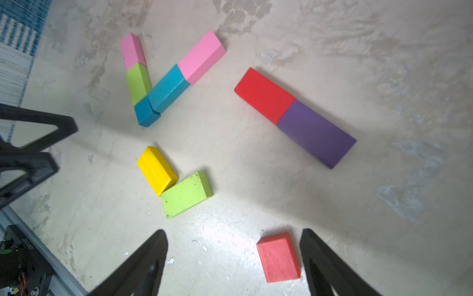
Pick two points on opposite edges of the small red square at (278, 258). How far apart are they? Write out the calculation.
True size ≈ 3.3 cm
Opposite edges: (261, 264), (296, 253)
Size in the image = √((296 - 261)² + (264 - 253)²) = 37 px
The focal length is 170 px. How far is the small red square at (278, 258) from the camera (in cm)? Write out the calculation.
Depth = focal length × true size / size in the image = 170 × 3.3 / 37 = 15.2 cm
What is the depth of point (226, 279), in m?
0.18
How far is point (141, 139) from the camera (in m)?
0.25
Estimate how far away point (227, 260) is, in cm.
18.1
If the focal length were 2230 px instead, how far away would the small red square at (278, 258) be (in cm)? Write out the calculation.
Depth = focal length × true size / size in the image = 2230 × 3.3 / 37 = 198.9 cm
